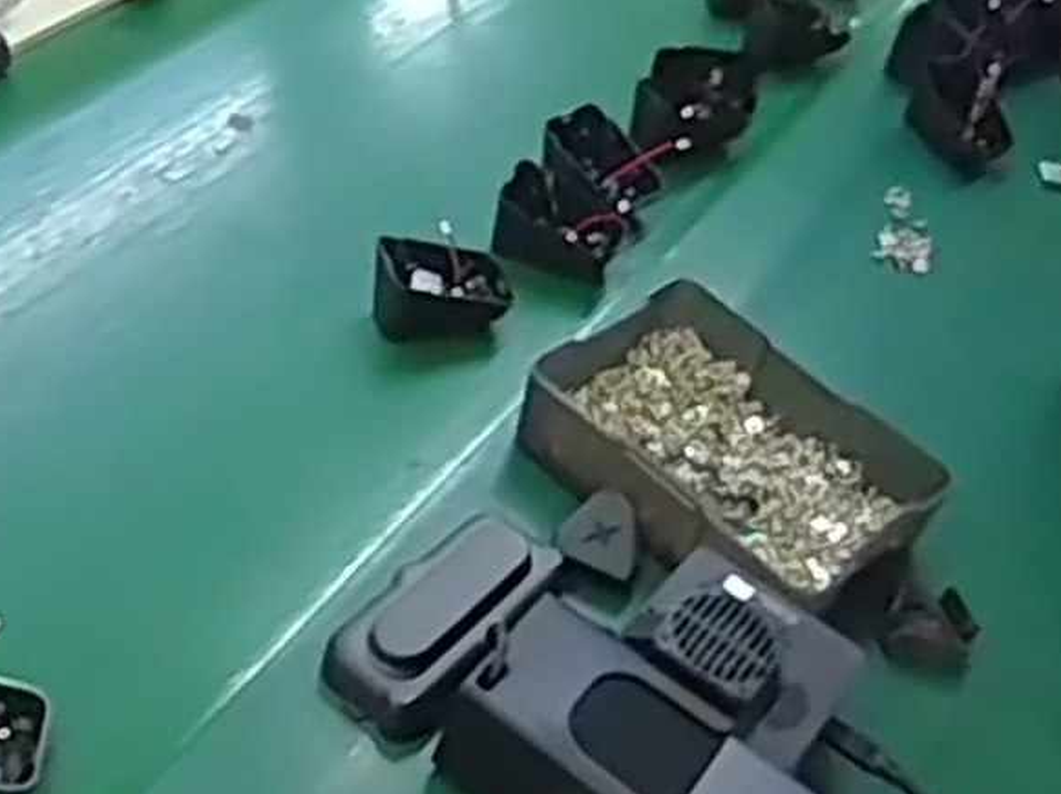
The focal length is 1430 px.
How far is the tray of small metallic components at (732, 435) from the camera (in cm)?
63.2
